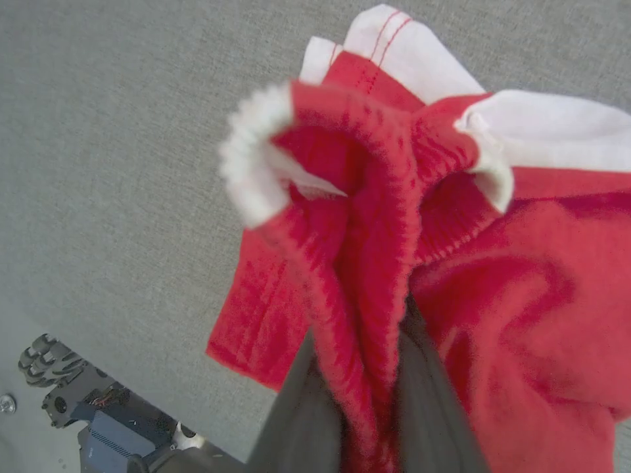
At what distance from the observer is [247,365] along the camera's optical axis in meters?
0.16

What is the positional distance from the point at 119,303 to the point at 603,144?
0.24 m

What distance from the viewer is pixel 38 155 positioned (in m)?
0.20

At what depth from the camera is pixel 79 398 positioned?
447 mm

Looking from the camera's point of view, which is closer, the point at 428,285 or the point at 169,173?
the point at 428,285

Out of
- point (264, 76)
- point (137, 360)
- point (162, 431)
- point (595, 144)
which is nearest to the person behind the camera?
point (595, 144)

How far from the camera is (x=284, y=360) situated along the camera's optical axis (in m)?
0.15

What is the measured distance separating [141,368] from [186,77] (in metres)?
0.16

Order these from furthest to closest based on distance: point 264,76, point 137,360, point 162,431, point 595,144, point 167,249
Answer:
point 162,431, point 137,360, point 167,249, point 264,76, point 595,144

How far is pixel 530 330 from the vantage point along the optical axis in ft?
0.35

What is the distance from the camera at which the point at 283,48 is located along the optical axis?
14.4 cm

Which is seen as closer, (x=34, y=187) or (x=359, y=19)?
(x=359, y=19)

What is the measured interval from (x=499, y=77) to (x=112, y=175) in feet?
0.62

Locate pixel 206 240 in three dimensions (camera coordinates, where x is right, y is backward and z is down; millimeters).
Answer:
(-52, -164, 2)

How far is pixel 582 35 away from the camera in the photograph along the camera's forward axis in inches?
4.28

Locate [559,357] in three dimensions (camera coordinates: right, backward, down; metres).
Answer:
(0.086, -0.104, 0.043)

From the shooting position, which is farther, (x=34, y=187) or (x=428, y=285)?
(x=34, y=187)

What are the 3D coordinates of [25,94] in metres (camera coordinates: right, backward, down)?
(-0.166, -0.198, -0.082)

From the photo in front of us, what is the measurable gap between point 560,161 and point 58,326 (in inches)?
10.79

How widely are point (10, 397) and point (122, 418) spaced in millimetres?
433

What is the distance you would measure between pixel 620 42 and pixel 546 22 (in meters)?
0.03

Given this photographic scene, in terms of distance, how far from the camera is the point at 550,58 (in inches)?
4.41

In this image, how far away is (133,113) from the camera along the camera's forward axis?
6.77 inches
